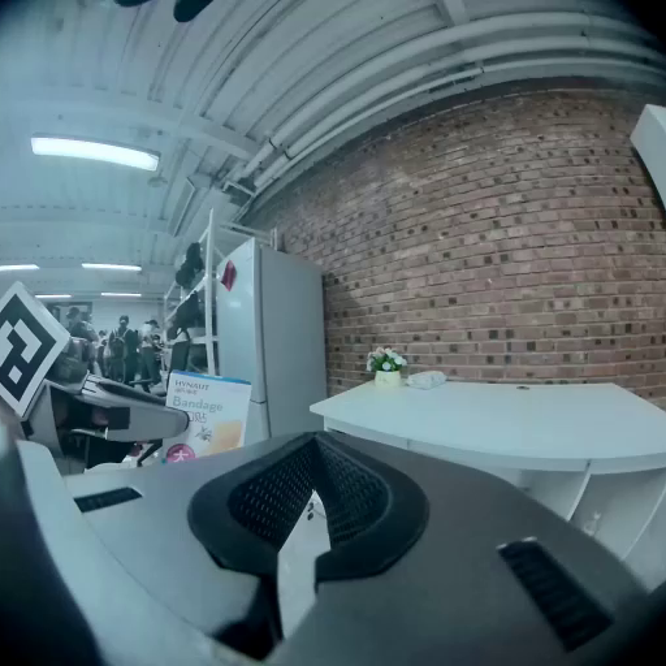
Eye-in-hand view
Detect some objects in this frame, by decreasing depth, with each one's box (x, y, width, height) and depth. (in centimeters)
- white metal shelf: [164, 209, 113, 167], 126.7 cm
- gray refrigerator: [216, 239, 110, 205], 96.1 cm
- potted flower: [367, 347, 40, 39], 84.8 cm
- white rolled towel: [406, 371, 40, 18], 79.5 cm

